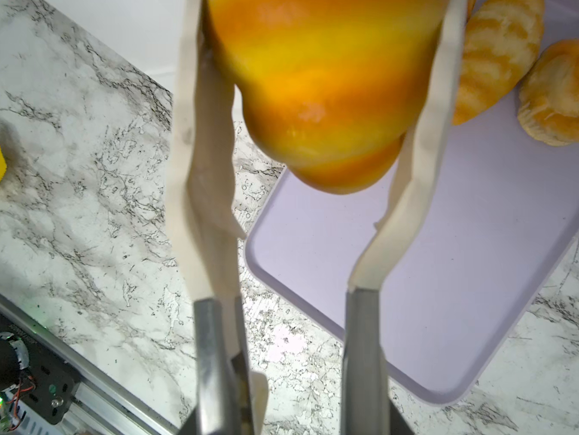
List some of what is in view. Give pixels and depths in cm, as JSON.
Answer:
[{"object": "golden croissant", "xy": [321, 78], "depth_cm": 7.0}]

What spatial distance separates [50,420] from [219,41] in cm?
50.8

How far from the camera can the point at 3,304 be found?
405 mm

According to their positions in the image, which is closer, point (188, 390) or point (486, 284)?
point (486, 284)

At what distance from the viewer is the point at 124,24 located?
17.9cm

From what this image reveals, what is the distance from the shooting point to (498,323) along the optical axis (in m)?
0.278

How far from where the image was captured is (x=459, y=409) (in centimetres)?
28.7

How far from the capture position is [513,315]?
271mm

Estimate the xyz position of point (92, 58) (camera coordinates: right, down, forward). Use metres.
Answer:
(-0.251, -0.190, 0.380)

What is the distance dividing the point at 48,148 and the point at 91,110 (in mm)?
80

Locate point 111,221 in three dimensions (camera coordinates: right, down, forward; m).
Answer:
(-0.226, 0.006, 0.373)

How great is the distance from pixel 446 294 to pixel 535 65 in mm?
213

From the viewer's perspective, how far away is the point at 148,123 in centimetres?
36.3

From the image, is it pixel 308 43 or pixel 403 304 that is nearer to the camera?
pixel 308 43

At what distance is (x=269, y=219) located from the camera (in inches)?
12.89

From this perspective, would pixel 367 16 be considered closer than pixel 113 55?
Yes

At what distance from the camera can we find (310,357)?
31.9 cm

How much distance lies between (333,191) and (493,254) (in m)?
0.264
